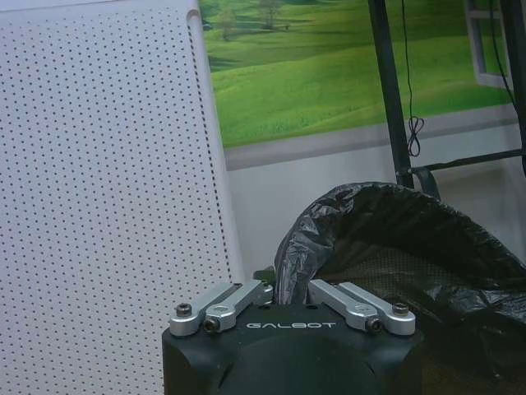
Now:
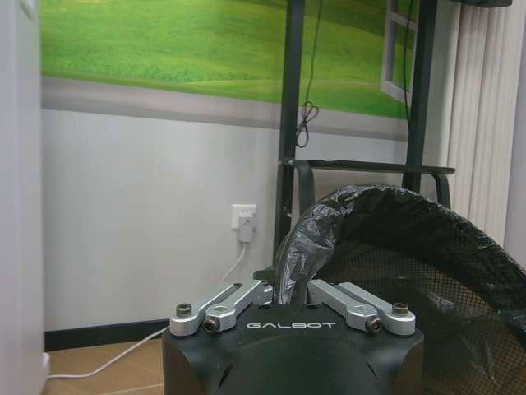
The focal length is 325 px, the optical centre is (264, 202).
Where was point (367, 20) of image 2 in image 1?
[448, 26]
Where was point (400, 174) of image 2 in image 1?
[519, 158]
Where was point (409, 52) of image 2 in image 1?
[499, 39]
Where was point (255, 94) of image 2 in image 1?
[360, 121]
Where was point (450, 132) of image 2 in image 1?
out of view
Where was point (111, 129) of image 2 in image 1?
[257, 177]
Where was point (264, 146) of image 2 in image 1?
[377, 162]
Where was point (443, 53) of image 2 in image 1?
out of view
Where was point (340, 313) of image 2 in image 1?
on the gripper
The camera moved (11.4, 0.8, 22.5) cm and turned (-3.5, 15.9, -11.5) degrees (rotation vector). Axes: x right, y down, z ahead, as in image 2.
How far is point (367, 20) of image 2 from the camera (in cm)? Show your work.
In image 1: (448, 26)
Lens distortion: small
With the camera's turn undone = (448, 26) rotated by (3.5, -15.9, 11.5) degrees = (376, 51)
Shift in y = 51 − 20 = 31 px
Pixels from centre = 51 − 202 = -151 px
Depth = (focal length × move down − pixels from centre × move ahead) ÷ shift = (325 × 0.8 − (-151) × 22.5) ÷ 31 = (260 − (-3397.5)) ÷ 31 = 3657.5 ÷ 31 = 118.0 cm
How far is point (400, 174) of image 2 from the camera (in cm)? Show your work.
In image 1: (519, 158)
Lens distortion: small
With the camera's turn undone = (519, 158) rotated by (3.5, -15.9, 11.5) degrees = (403, 182)
Shift in y = 182 − 174 = 8 px, too small to triangulate
Depth by eye ≈ 127.9 cm
